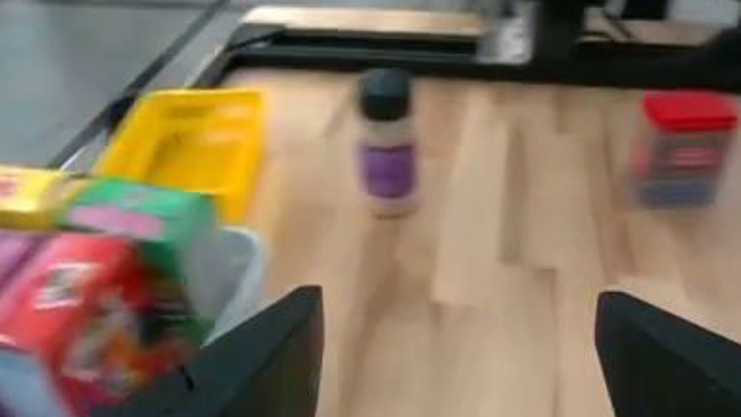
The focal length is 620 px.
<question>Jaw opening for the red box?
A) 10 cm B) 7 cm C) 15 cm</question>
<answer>B</answer>
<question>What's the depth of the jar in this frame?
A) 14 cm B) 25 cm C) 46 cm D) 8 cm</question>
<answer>C</answer>
